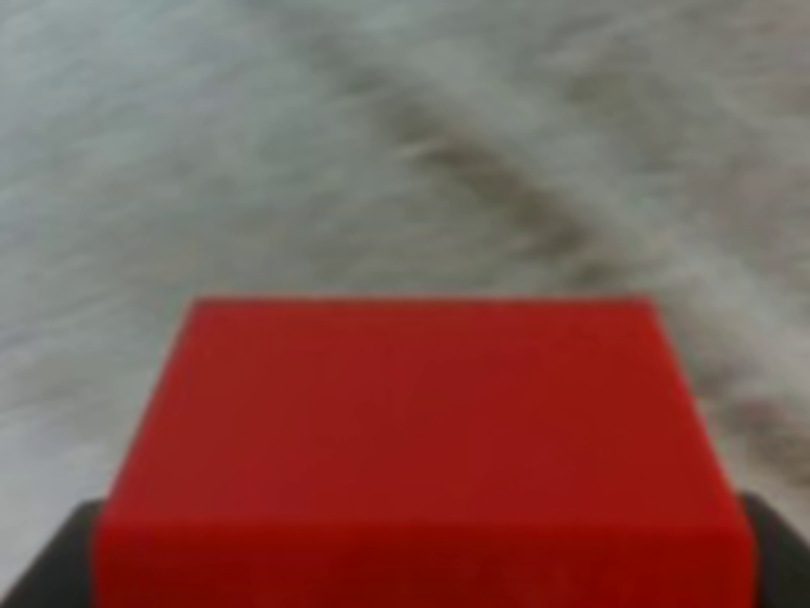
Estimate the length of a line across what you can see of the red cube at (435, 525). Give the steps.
Real span ≈ 3.9 cm
Edges: (100, 525), (747, 525)
Span in the image = 747 − 100 = 647 px
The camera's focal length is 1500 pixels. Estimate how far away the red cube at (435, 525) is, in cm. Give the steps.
Depth = focal length × real span / span in the image = 1500 × 3.9 / 647 = 9.0 cm
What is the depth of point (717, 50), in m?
0.240
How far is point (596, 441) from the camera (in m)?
0.101
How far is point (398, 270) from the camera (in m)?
0.247
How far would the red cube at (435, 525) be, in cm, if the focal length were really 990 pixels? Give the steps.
Depth = focal length × real span / span in the image = 990 × 3.9 / 647 = 6.0 cm
